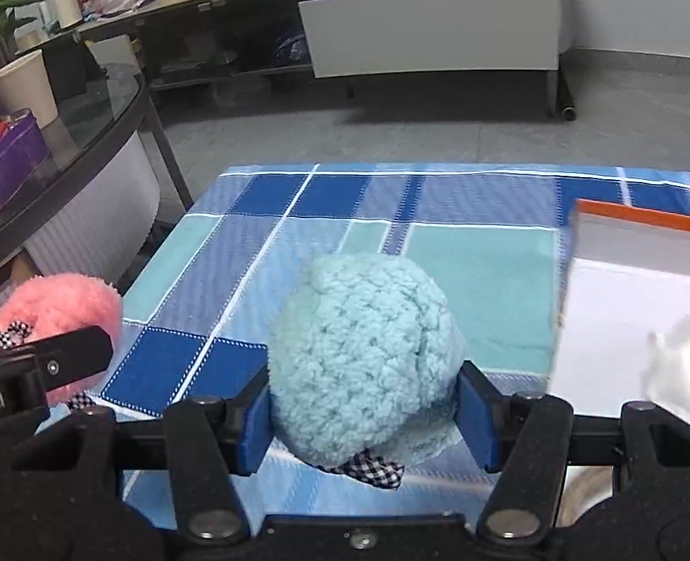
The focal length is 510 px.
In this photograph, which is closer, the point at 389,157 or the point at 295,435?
the point at 295,435

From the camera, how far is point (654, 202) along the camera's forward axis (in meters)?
0.370

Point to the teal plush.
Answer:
(364, 357)

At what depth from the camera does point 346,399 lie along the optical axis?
0.112 meters

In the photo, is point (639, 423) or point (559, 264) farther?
point (559, 264)

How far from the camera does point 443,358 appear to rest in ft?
0.394

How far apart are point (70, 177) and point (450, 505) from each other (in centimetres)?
51.8

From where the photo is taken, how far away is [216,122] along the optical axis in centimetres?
160.2

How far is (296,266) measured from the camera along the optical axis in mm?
402

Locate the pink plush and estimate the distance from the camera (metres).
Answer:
(59, 315), 0.183 metres

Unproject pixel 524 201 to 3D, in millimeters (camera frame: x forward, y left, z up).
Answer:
(403, -149, 65)

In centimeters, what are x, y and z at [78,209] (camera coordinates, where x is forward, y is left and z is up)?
(60.5, 35.1, 8.9)

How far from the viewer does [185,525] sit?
60 mm

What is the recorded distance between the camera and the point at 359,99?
4.973 feet

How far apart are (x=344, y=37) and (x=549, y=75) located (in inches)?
20.88

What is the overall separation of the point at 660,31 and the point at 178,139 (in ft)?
5.375

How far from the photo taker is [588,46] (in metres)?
1.416

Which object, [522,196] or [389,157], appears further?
[389,157]

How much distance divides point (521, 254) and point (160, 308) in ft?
0.929
